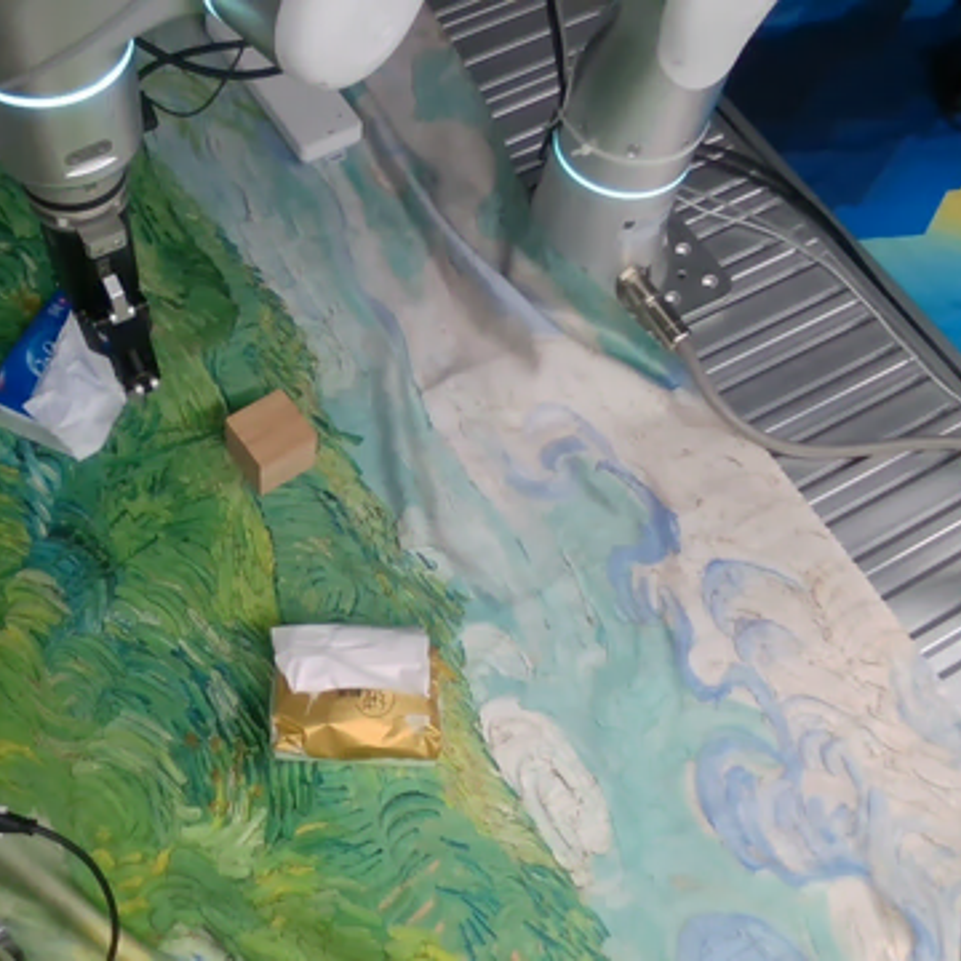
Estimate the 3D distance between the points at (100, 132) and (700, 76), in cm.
50.6
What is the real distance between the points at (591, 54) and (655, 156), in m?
0.10
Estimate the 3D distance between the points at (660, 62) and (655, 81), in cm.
2.1
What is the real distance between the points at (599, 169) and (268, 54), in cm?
49.9
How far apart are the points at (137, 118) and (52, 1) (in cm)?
13.1
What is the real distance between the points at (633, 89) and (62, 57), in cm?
51.5
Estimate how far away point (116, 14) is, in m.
0.67
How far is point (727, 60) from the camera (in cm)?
96.2
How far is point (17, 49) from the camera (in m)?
0.64
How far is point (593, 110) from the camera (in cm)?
102.3
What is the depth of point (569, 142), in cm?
107.3
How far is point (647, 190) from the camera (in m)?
1.07
